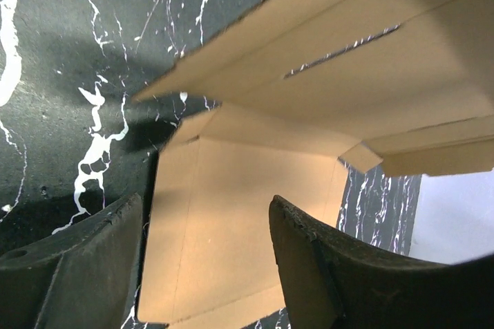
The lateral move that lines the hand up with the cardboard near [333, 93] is 7.0 cm right.
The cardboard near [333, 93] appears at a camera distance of 16.1 cm.
